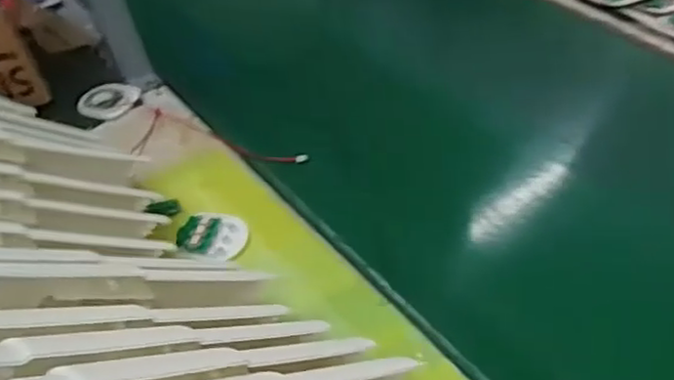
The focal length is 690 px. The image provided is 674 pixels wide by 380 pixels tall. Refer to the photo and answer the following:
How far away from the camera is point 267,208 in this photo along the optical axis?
54.9 cm

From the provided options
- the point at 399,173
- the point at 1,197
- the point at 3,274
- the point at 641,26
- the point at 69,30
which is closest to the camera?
the point at 3,274

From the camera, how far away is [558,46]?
0.96 meters

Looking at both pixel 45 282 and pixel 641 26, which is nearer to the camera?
pixel 45 282

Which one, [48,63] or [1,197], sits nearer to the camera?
[1,197]

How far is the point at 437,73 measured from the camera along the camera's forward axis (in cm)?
92.3

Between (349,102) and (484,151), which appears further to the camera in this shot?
(484,151)

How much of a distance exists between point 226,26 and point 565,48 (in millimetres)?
480

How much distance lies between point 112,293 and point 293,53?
0.47 meters

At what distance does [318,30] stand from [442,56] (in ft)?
0.62

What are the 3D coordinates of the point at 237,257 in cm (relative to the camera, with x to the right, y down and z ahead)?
(-7.5, 5.2, 53.7)

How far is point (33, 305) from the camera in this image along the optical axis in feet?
1.20

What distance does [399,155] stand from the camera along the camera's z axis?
88.5cm

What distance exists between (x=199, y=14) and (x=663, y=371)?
571mm

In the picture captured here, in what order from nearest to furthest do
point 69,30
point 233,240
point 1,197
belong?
1. point 1,197
2. point 233,240
3. point 69,30

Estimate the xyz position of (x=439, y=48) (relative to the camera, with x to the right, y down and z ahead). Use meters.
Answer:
(0.140, -0.191, 0.936)

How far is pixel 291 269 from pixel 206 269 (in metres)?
0.09

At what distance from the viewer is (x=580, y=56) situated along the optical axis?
95.7 cm

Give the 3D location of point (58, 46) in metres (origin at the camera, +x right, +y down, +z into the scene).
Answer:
(-0.292, -0.151, 0.778)

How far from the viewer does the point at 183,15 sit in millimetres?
748

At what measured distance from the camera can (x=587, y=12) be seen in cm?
73.7

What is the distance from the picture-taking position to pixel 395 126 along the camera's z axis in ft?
2.89

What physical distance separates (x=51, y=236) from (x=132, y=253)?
48mm
